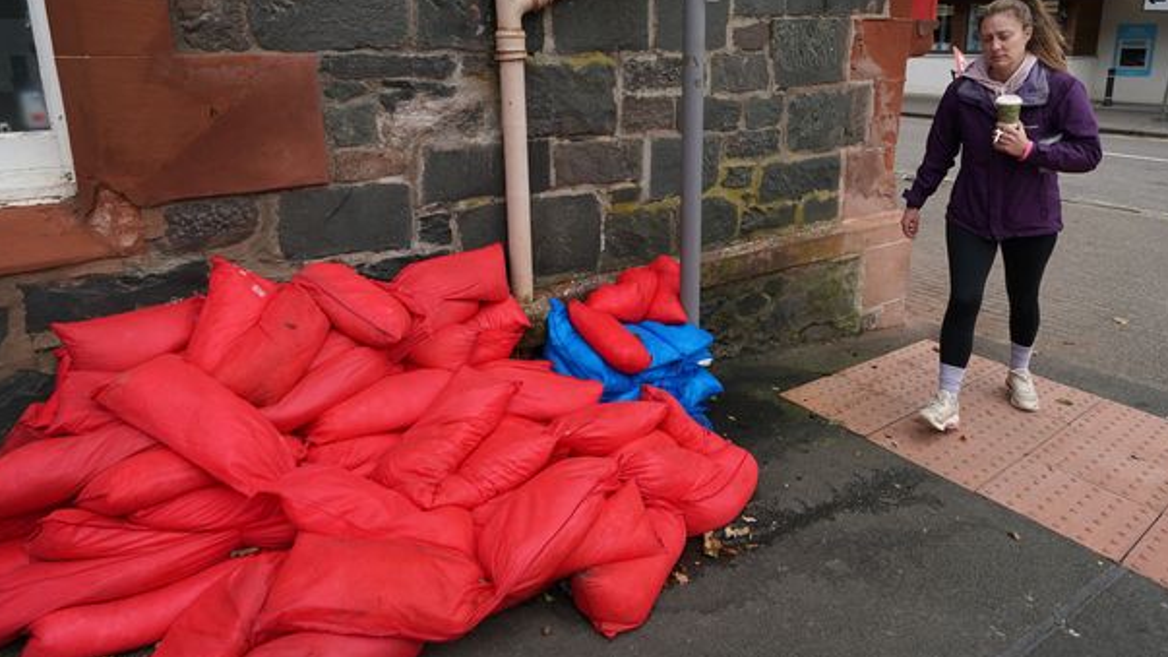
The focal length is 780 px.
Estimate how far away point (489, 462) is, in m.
2.26
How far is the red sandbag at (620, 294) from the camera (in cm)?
308.8
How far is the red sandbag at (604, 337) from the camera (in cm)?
286.9
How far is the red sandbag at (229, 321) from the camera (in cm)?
229.9
